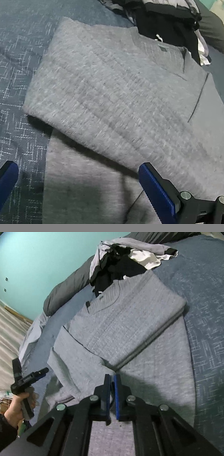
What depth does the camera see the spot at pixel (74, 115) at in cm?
13.8 cm
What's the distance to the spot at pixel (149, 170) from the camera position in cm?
10.4 cm
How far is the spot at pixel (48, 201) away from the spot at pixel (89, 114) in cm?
9.1 cm
